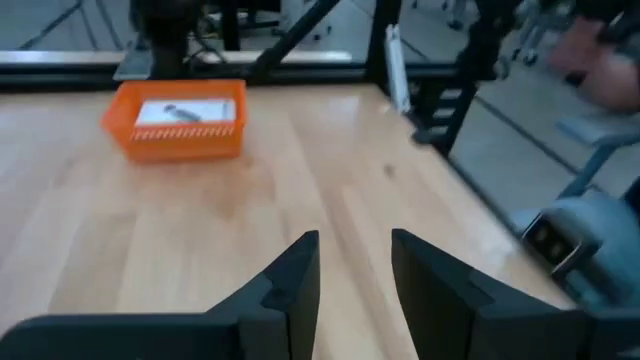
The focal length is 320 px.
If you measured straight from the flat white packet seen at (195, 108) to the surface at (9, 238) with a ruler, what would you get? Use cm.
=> 23.4cm
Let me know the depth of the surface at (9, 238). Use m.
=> 0.289m
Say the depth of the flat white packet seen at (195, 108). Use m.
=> 0.430m
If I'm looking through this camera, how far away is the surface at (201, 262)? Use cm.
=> 28.5cm
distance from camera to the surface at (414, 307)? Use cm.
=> 8.5cm
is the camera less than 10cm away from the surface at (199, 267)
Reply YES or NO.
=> NO
